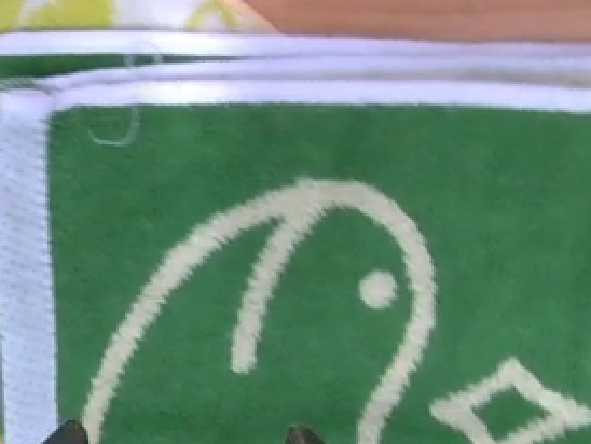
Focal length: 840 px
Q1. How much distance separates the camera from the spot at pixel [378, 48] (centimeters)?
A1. Looks like 25.3 cm.

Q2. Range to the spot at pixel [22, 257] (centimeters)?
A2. About 24.0 cm.

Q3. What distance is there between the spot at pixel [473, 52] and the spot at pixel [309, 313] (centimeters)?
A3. About 8.7 cm.

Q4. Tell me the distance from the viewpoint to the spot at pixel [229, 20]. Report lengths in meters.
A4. 0.251 m from the camera.

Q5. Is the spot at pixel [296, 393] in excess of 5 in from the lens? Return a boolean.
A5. true

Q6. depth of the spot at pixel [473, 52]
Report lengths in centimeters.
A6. Its depth is about 25.2 cm.

